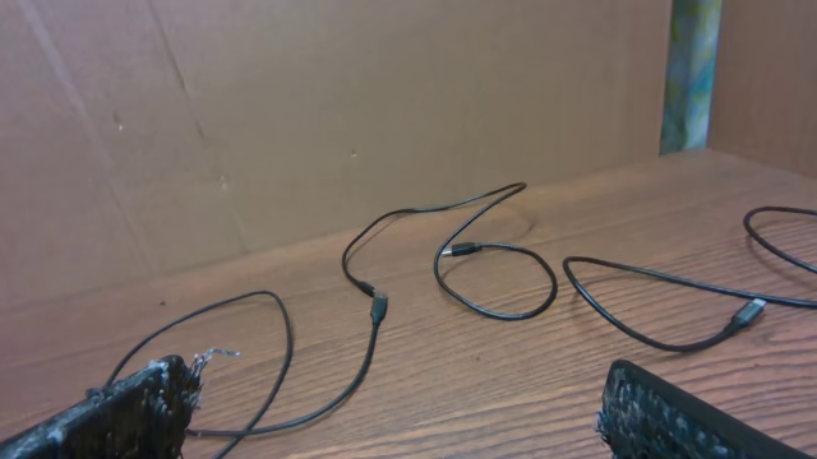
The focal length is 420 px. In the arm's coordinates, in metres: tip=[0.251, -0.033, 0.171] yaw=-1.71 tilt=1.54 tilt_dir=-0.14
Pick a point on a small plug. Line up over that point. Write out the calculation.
Small plug: at (749, 311)
Going straight down, the gripper lands: below the image
Error right in the image ≈ 0.238 m
Error up in the image ≈ 0.188 m
Image right, in the arm's axes = (cos(yaw), sin(yaw)) = (cos(-1.71), sin(-1.71)) = (-0.139, -0.990)
Image up, in the arm's axes = (-sin(yaw), cos(yaw)) = (0.990, -0.139)
Move = error right · image right + error up · image up = 0.238 · (-0.139, -0.990) + 0.188 · (0.990, -0.139) = (0.153, -0.262) m
New position = tip + move = (0.251, -0.033) + (0.153, -0.262) = (0.404, -0.295) m
Length of the move = √(0.153² + (-0.262)²) = 0.303 m
Lined up to begin with (within 0.02 m)? 0.303 ≥ 0.02, so no
